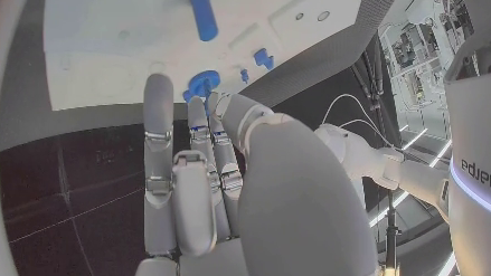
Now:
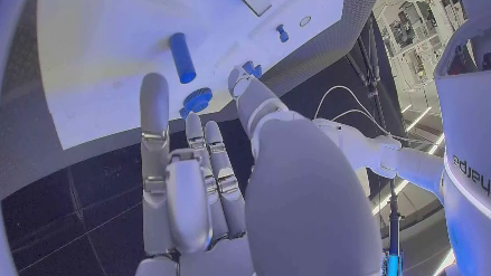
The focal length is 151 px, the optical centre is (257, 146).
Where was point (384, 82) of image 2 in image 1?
[384, 99]
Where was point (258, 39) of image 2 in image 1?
[277, 26]
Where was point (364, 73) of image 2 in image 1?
[367, 86]
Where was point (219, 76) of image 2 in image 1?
[231, 59]
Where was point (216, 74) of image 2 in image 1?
[228, 56]
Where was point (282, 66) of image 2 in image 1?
[292, 64]
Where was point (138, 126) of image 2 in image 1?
[138, 104]
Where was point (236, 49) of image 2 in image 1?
[254, 32]
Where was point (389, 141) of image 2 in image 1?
[393, 152]
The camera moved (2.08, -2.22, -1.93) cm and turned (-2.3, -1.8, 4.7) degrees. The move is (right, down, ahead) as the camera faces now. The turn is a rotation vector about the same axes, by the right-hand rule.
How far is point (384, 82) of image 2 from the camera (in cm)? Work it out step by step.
Same point in image 1: (384, 99)
Lens distortion: too large to triangulate
Depth by eye ≈ 100.5 cm
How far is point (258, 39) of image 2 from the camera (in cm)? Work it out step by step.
Same point in image 1: (277, 26)
Lens distortion: too large to triangulate
Depth by eye ≈ 20.6 cm
